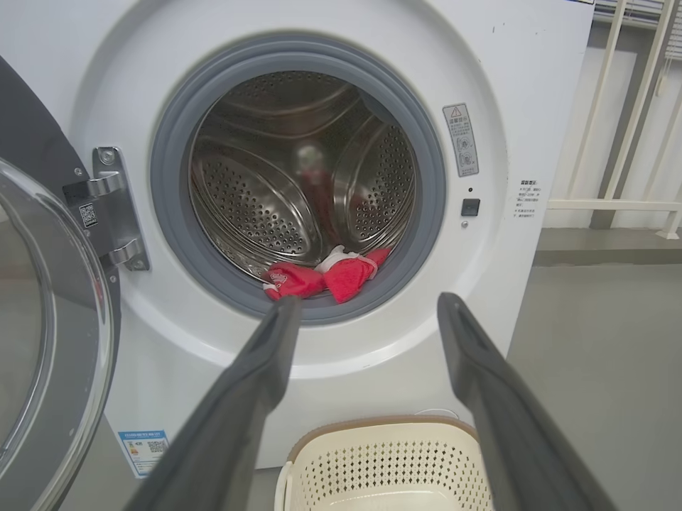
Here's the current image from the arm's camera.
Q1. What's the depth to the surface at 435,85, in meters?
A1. Approximately 0.379m.

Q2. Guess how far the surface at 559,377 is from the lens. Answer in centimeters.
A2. I'd say 79.8cm.

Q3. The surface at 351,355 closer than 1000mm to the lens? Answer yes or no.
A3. Yes

